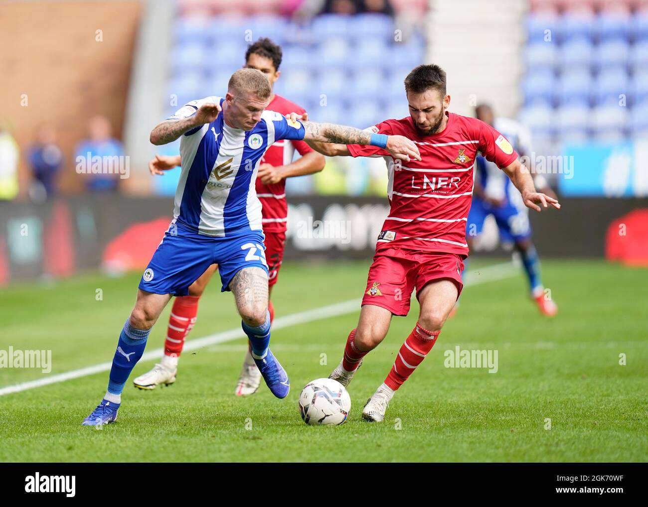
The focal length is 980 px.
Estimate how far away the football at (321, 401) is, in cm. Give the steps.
Opposite edges: (298, 401), (351, 401)
True size ≈ 31.0 cm
Apparent size = 351 - 298 = 53 px
Distance from the camera = focal length · true size / apparent size = 980 · 31.0 / 53 = 573.2 cm
